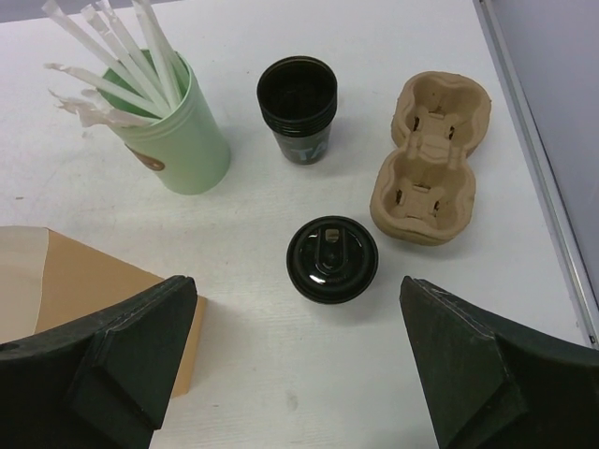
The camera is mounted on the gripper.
Operator: depth from camera for the spot at pixel x=204, y=319
Robot: 44.8 centimeters
Operator: Quick sanity check: the spot at pixel x=121, y=343 more than 4 centimeters out from the camera? Reply YES or NO.
Robot: YES
Operator: Need depth of the spot at pixel x=317, y=101 from the camera.
Robot: 45.6 centimeters
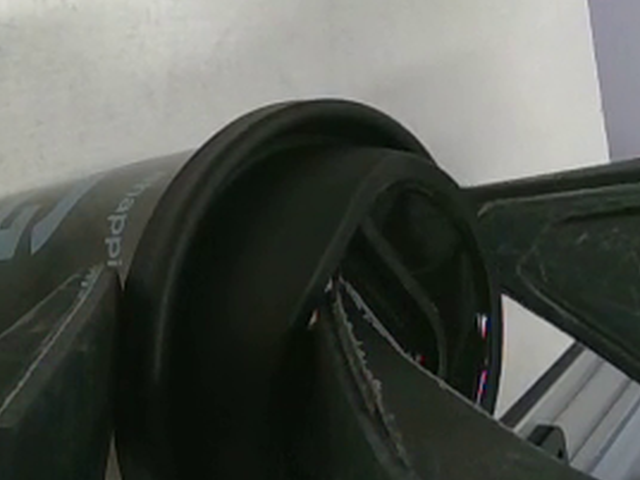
Operator: depth from camera for the spot at pixel x=426, y=266
Robot: 16.9 centimeters
Operator: Quick sanity check: the spot at pixel x=314, y=13 more than 22 centimeters out from the camera? Reply YES or NO.
Robot: YES
Operator: Need depth of the spot at pixel x=459, y=421 from the camera.
Robot: 9.1 centimeters
